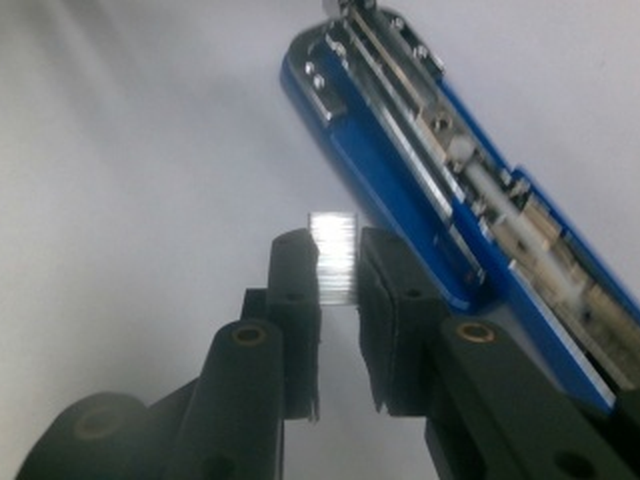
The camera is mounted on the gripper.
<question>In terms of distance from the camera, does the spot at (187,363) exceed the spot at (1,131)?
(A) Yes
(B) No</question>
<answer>B</answer>
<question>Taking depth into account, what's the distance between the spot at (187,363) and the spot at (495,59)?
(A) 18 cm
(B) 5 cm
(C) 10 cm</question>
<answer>A</answer>
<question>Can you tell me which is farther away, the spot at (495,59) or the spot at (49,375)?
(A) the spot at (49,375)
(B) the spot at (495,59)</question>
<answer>B</answer>
